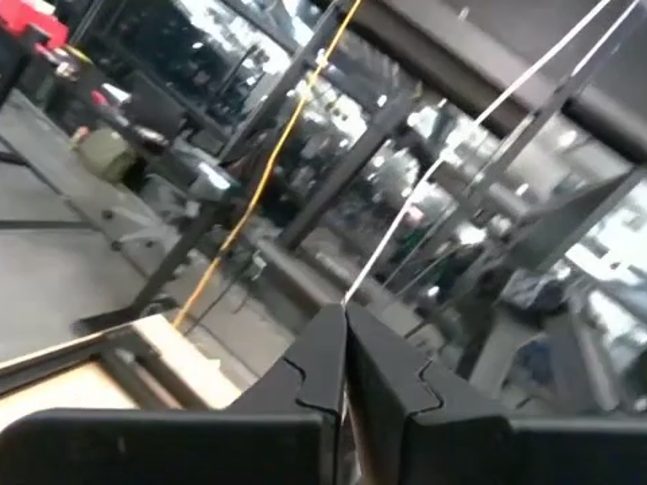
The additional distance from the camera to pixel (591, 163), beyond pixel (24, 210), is 0.90 meters.
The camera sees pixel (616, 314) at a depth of 3.32 meters.
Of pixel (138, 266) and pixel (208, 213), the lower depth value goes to pixel (208, 213).
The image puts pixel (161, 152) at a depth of 1.80 meters.
